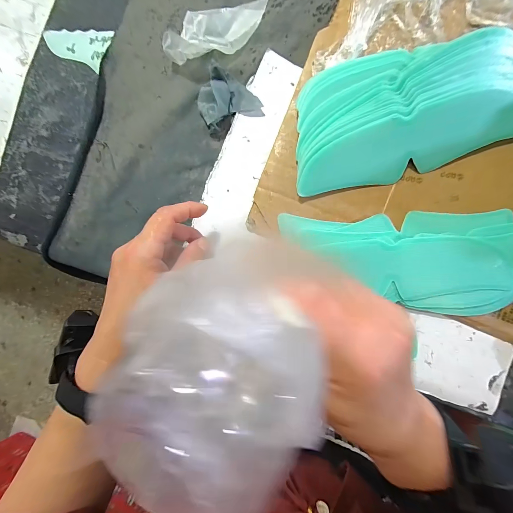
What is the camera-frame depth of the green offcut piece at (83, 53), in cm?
29.2
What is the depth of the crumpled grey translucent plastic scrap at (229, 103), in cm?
27.8
